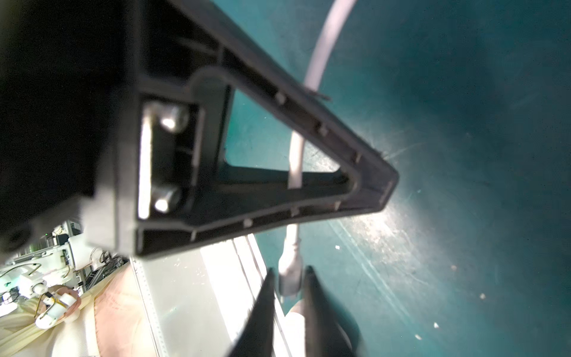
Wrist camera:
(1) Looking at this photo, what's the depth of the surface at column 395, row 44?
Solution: 5 in.
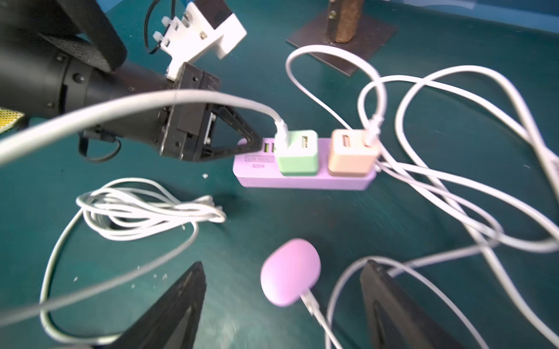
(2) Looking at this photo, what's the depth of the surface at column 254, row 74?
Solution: 14 in.
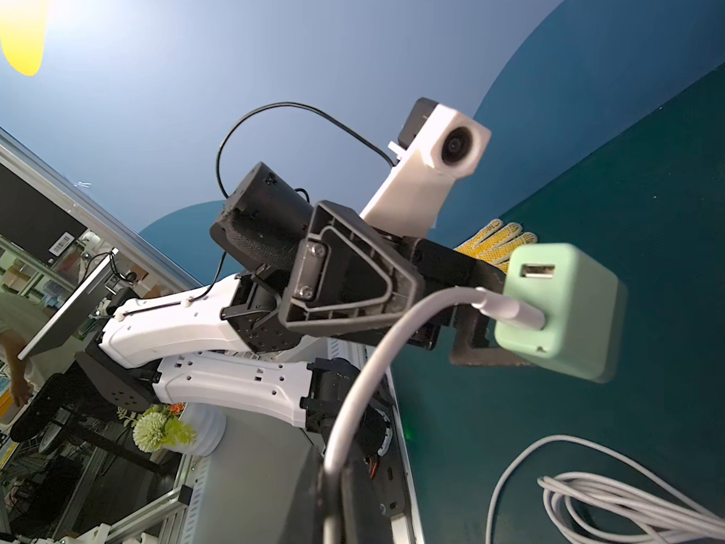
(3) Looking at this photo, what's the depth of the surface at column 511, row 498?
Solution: 16 in.
